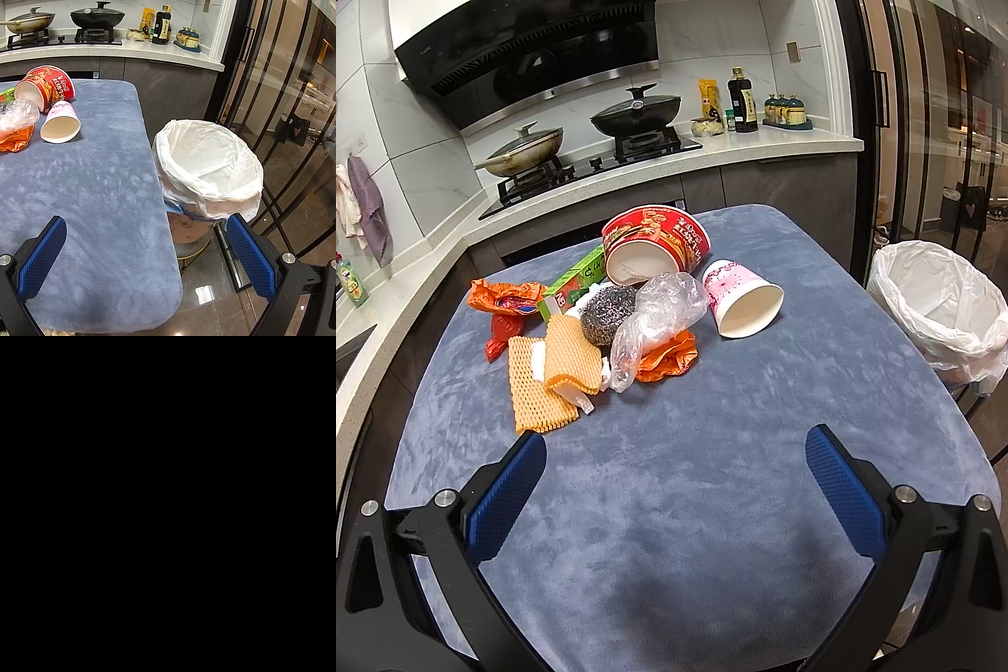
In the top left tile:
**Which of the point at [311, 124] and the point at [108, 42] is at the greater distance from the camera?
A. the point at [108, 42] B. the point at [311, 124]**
A

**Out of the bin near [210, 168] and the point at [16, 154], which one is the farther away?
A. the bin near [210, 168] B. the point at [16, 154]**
A

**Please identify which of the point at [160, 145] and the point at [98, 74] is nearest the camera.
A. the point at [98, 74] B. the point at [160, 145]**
B

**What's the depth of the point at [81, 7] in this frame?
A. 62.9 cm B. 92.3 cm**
B

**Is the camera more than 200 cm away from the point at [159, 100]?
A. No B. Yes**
A

